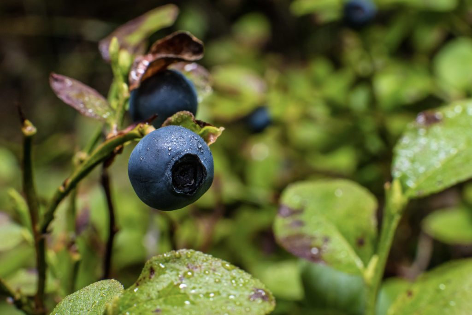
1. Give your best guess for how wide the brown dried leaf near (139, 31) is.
Around 4mm, I'd say.
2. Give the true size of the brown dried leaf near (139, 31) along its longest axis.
I'd guess 10mm.
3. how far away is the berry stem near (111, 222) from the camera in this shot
Its depth is about 59mm.
